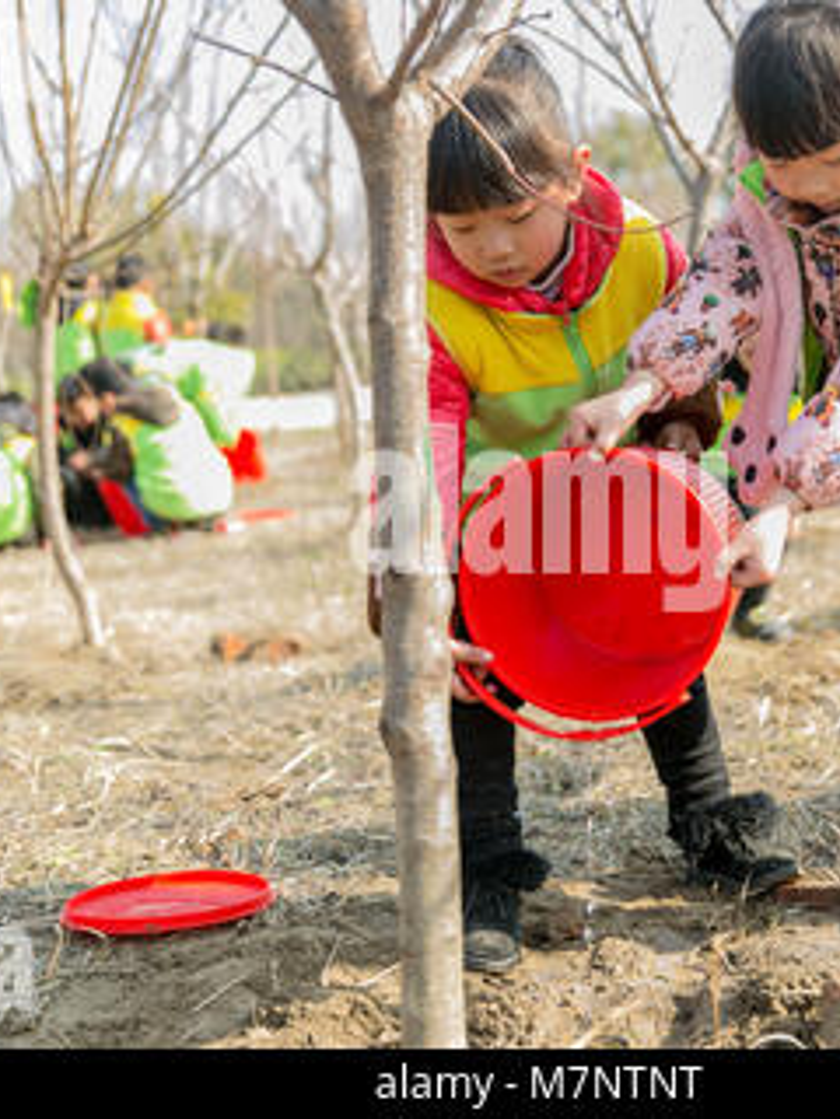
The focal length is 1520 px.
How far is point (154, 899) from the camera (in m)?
2.188
